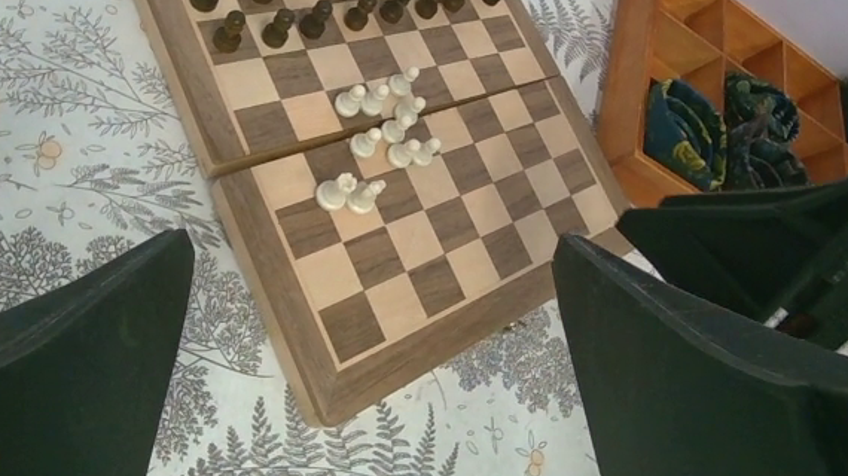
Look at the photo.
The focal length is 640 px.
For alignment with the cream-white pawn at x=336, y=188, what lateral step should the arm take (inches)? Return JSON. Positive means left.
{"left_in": 1.0}

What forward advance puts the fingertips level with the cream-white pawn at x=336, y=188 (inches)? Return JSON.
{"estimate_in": 5.7}

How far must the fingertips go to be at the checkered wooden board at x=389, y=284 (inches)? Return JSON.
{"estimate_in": 8.8}

